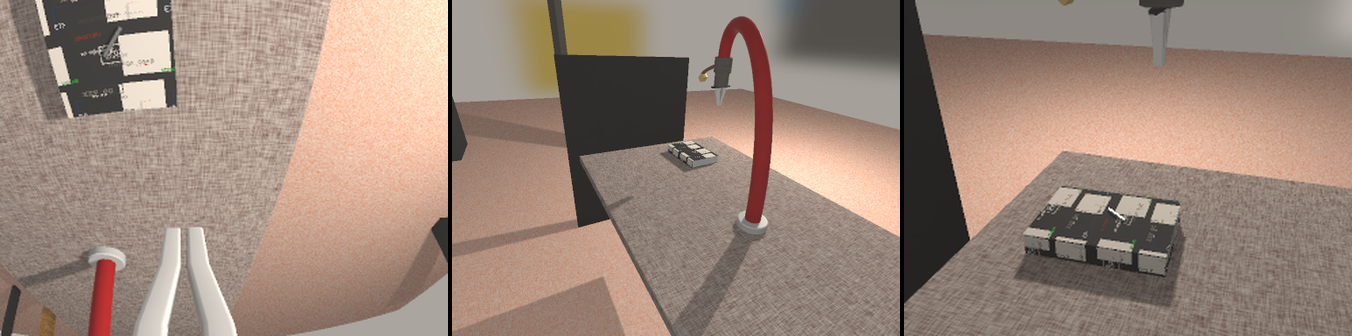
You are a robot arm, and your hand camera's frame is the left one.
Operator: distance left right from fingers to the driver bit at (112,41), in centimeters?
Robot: Just about 7.3cm left.
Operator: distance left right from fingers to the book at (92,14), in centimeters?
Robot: Just about 9.1cm left.
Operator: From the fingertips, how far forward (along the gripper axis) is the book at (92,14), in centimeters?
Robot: 21.2cm.
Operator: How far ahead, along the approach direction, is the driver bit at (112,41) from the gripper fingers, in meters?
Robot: 0.208m.
